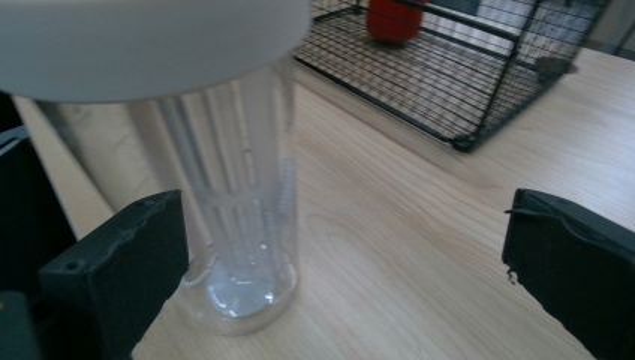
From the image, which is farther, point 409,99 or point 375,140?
point 409,99

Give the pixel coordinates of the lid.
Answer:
[152, 39]

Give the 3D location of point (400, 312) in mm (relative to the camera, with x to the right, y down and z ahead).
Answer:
(47, 75, 182)

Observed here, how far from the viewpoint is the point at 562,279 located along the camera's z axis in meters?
0.069

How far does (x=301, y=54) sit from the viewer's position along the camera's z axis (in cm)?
41.6

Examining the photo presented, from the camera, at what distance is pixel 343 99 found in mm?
340

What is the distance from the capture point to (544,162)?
273 mm

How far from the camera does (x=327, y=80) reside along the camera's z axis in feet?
1.215

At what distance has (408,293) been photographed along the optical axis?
0.191 metres

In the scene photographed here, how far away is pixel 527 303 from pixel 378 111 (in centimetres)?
20.6

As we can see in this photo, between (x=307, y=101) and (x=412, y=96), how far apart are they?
11.1 centimetres

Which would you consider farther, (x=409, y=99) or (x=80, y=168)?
(x=409, y=99)

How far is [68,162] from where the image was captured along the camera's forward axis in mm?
269

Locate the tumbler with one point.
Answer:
(234, 210)

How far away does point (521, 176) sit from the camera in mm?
262

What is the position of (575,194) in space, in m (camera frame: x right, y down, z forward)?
(0.200, 0.011, 0.249)

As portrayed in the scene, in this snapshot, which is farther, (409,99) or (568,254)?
(409,99)

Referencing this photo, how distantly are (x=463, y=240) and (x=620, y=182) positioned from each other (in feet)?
0.505

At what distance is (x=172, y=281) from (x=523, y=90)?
1.284ft
